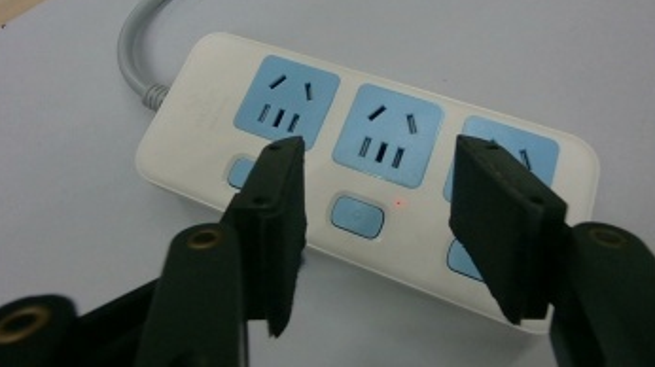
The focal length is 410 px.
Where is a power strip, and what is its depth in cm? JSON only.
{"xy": [256, 95], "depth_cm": 16.5}
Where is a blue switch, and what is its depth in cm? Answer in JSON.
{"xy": [358, 218], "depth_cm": 14.4}
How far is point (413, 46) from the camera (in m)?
0.201
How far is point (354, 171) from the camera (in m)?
0.150
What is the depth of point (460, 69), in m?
0.194
